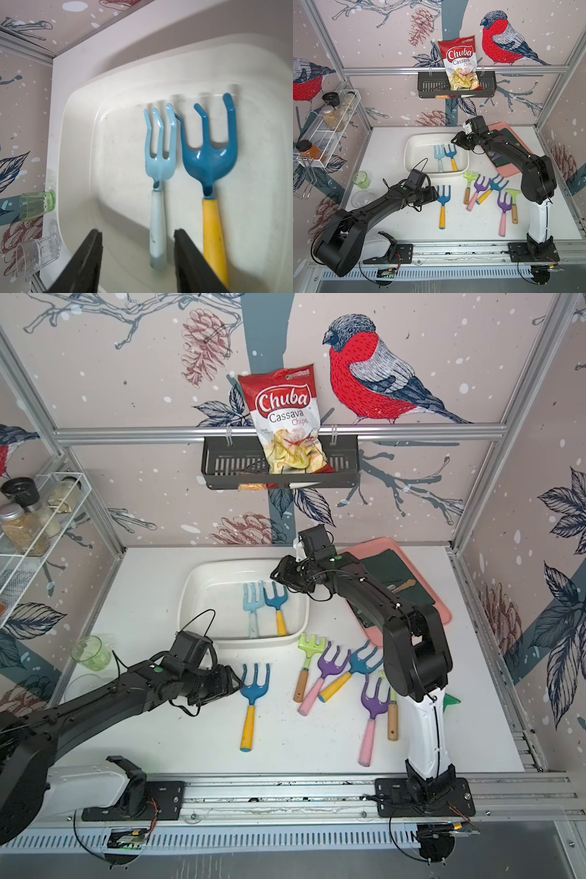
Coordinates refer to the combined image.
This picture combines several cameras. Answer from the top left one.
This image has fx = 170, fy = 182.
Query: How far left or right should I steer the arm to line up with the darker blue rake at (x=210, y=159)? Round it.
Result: Just about 4 in right.
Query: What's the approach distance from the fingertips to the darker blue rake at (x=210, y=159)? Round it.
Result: The darker blue rake at (x=210, y=159): 5 in.
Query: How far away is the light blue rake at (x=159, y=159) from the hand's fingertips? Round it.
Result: 7 in from the fingertips.
